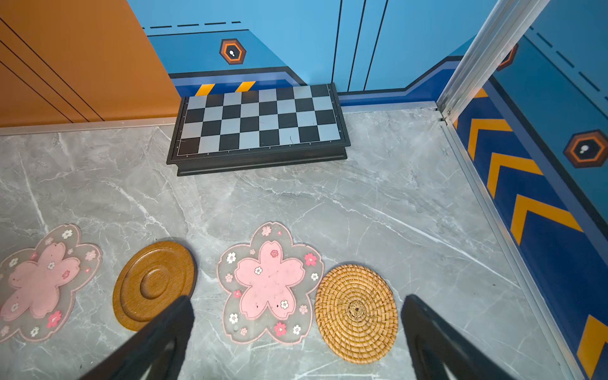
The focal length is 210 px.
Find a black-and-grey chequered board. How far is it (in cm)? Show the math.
Location: (292, 115)
Endpoints: (181, 126), (336, 111)
Apparent size = √((336 − 181)² + (126 − 111)²) = 156 px
Physical size ≈ 29.1 cm
Depth = focal length × physical size / apparent size = 210 × 29.1 / 156 = 39.2 cm
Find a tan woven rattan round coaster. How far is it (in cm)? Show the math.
Location: (355, 309)
Endpoints: (318, 324), (395, 303)
Apparent size = √((395 − 318)² + (324 − 303)²) = 80 px
Physical size ≈ 10.5 cm
Depth = focal length × physical size / apparent size = 210 × 10.5 / 80 = 27.6 cm
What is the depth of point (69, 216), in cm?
36.1
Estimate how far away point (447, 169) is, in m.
0.38
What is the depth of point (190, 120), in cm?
40.7
